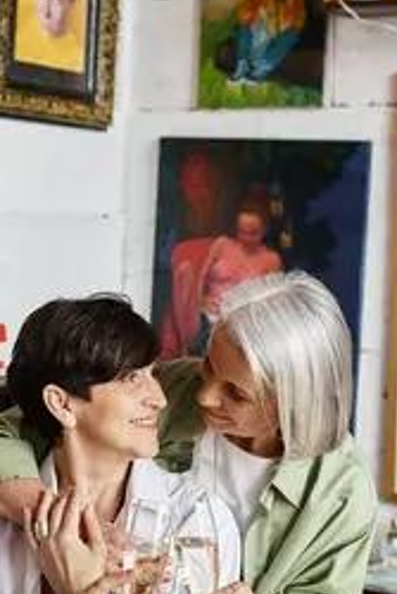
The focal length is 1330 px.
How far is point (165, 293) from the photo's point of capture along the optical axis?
4001mm

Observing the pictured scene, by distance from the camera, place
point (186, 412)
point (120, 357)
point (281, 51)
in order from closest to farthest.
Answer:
point (120, 357), point (186, 412), point (281, 51)

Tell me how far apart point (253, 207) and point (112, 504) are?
5.88 ft

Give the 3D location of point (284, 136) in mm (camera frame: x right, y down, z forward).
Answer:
(244, -460, 3797)

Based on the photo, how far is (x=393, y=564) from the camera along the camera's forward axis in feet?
11.5

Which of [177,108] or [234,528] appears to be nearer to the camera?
[234,528]

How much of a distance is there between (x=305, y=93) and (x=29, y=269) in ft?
3.03

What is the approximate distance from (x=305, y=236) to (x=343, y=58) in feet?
1.67

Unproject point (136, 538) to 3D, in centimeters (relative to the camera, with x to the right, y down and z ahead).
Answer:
(-8, 33, 181)

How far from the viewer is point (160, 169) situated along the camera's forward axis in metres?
4.00

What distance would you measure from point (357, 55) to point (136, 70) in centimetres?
74

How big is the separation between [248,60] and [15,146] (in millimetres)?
736

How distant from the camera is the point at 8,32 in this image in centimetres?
349

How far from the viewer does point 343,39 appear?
3.70 meters

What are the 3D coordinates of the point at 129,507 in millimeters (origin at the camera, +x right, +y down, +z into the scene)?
(-106, 322, 2049)

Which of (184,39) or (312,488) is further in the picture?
(184,39)

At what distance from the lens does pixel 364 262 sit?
145 inches

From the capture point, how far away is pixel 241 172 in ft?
12.6

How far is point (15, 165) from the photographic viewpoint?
142 inches

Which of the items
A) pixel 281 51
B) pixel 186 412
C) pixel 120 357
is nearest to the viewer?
pixel 120 357

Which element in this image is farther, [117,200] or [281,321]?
[117,200]

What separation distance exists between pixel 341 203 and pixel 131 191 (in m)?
0.72

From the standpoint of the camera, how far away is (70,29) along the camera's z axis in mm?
3772
